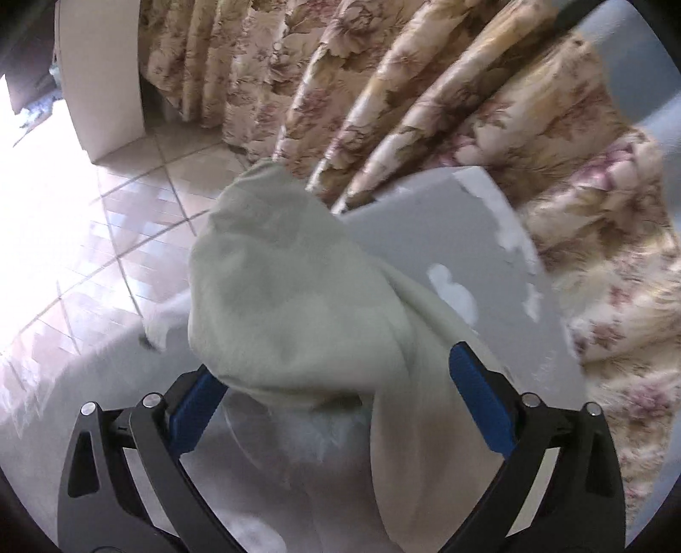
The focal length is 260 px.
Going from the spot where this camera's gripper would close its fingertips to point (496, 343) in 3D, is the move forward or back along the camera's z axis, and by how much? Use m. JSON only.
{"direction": "forward", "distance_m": 0.047}

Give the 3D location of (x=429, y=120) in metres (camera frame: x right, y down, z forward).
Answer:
(0.128, -0.218, 0.316)

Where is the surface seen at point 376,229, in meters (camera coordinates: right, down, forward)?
(0.023, -0.027, 0.162)

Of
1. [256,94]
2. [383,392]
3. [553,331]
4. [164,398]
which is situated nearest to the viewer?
[164,398]

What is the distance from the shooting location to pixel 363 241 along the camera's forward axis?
0.155 meters

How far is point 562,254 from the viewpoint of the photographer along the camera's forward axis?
333 mm

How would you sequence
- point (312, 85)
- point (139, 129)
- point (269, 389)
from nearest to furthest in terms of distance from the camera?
point (269, 389) → point (312, 85) → point (139, 129)

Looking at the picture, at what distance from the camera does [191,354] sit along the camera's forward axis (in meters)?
0.096

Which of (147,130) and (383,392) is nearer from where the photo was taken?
(383,392)

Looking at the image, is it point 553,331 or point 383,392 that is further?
point 553,331

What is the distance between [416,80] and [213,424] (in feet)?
1.415

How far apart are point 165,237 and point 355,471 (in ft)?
2.771

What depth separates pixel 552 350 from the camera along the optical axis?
0.223 metres

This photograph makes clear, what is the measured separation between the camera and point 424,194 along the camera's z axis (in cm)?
19.7

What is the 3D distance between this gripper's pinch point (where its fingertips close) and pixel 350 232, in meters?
0.063

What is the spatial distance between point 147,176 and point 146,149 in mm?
156

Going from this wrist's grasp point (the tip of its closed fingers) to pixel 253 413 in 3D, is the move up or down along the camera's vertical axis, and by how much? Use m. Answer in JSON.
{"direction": "down", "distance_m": 0.027}

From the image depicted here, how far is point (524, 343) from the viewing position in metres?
0.197

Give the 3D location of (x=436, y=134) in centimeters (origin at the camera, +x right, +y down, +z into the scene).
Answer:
(14.4, -20.6, 33.5)

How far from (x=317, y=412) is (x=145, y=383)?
8.0cm

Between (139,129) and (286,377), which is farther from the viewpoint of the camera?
(139,129)

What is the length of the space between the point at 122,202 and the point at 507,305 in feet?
3.452

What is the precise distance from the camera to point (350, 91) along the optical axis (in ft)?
1.351

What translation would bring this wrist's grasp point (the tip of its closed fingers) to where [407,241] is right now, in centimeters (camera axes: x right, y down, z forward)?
(4.5, -5.6, 3.9)

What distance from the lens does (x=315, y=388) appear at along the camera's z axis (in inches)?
3.47

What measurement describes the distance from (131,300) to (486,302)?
32.98 inches

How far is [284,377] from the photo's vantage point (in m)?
0.081
